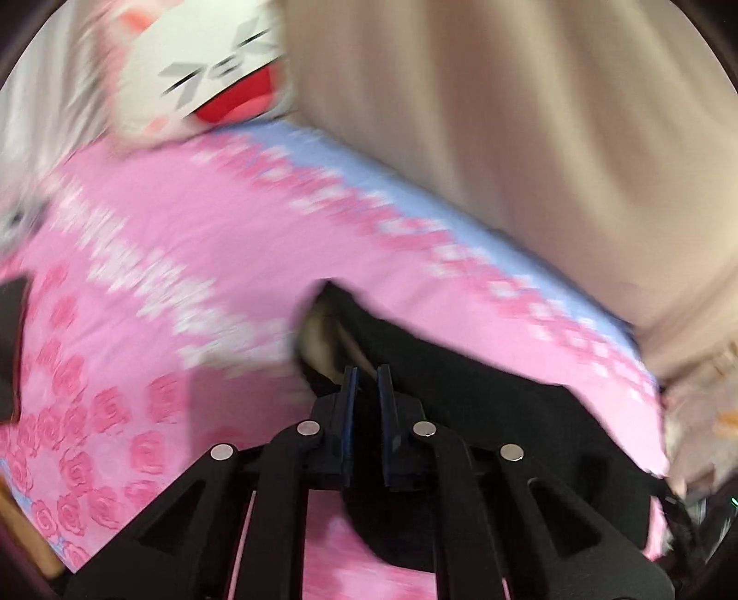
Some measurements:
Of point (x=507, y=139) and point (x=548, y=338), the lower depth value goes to point (x=507, y=139).
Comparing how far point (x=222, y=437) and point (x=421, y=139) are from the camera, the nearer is point (x=222, y=437).
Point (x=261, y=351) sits 224 mm from the camera.
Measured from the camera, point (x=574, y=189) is 340 mm away.
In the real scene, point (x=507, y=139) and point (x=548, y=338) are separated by 331 mm, point to point.
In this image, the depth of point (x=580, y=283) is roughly 493 mm.
